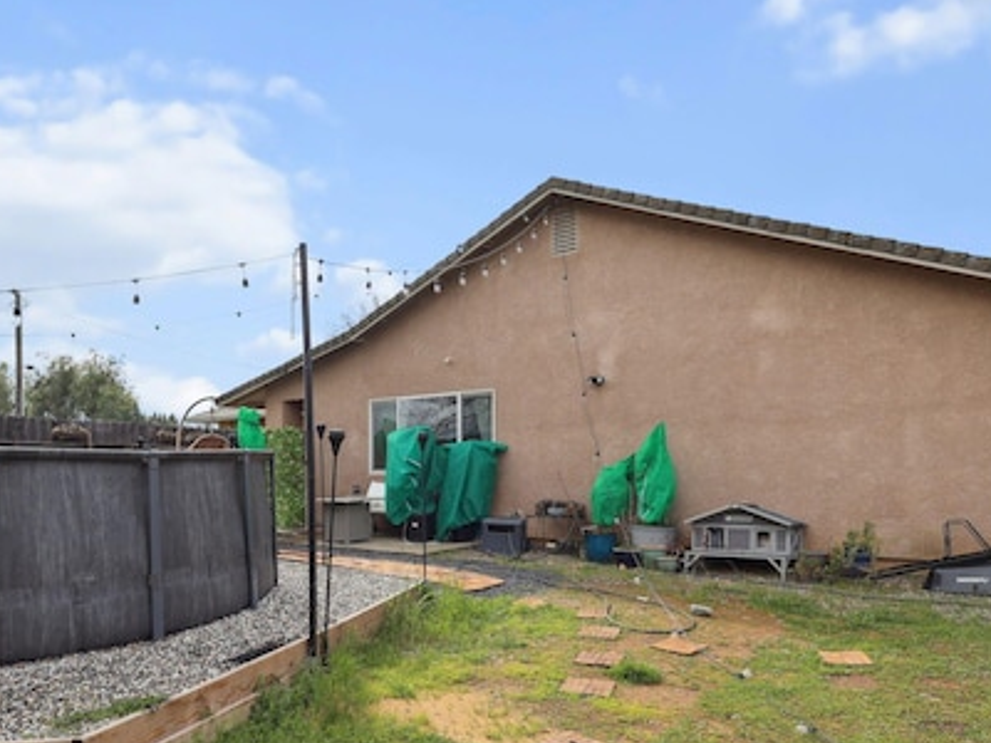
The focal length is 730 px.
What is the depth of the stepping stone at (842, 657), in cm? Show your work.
Endpoints: (820, 658), (872, 658)
Actual span: about 35.7 cm
Span in the image = 872 - 820 = 52 px
Depth = focal length * actual span / span in the image = 730 * 35.7 / 52 = 501.2 cm
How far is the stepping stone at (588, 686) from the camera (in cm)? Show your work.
Endpoints: (560, 685), (615, 688)
Actual span: about 33.3 cm
Span in the image = sqrt((615 - 560)^2 + (688 - 685)^2) = 55 px
Depth = focal length * actual span / span in the image = 730 * 33.3 / 55 = 442.0 cm
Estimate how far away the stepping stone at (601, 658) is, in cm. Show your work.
Endpoints: (574, 658), (622, 659)
Actual span: about 32.8 cm
Span in the image = sqrt((622 - 574)^2 + (659 - 658)^2) = 48 px
Depth = focal length * actual span / span in the image = 730 * 32.8 / 48 = 498.8 cm
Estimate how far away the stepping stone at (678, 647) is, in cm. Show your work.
Endpoints: (657, 640), (703, 651)
Actual span: about 34.6 cm
Span in the image = sqrt((703 - 657)^2 + (651 - 640)^2) = 47 px
Depth = focal length * actual span / span in the image = 730 * 34.6 / 47 = 537.4 cm
